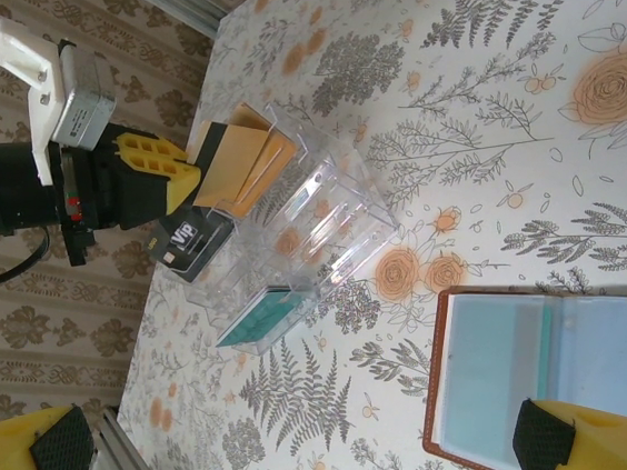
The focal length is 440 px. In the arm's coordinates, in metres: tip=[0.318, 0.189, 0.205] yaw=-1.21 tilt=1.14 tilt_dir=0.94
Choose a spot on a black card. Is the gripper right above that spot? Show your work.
Black card: at (190, 239)
Where the gripper would land: (608, 434)
Error right in the image ≈ -0.257 m
Error up in the image ≈ 0.175 m
Image right, in the arm's axes = (cos(yaw), sin(yaw)) = (cos(-1.21), sin(-1.21)) = (0.353, -0.936)
Image up, in the arm's axes = (-sin(yaw), cos(yaw)) = (0.936, 0.353)
Move = error right × image right + error up × image up = -0.257 × (0.353, -0.936) + 0.175 × (0.936, 0.353) = (0.073, 0.302) m
Target = tip + move = (0.318, 0.189) + (0.073, 0.302) = (0.391, 0.491) m
Length of the move = √(0.073² + 0.302²) = 0.311 m
Lined up (within 0.02 m)? 0.311 ≥ 0.02, so no
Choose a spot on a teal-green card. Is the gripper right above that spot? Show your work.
Teal-green card: at (268, 315)
Where the gripper would land: (608, 434)
Error right in the image ≈ -0.238 m
Error up in the image ≈ 0.112 m
Image right, in the arm's axes = (cos(yaw), sin(yaw)) = (cos(-1.21), sin(-1.21)) = (0.353, -0.936)
Image up, in the arm's axes = (-sin(yaw), cos(yaw)) = (0.936, 0.353)
Move = error right × image right + error up × image up = -0.238 × (0.353, -0.936) + 0.112 × (0.936, 0.353) = (0.021, 0.262) m
Target = tip + move = (0.318, 0.189) + (0.021, 0.262) = (0.339, 0.451) m
Length of the move = √(0.021² + 0.262²) = 0.263 m
Lined up (within 0.02 m)? 0.263 ≥ 0.02, so no
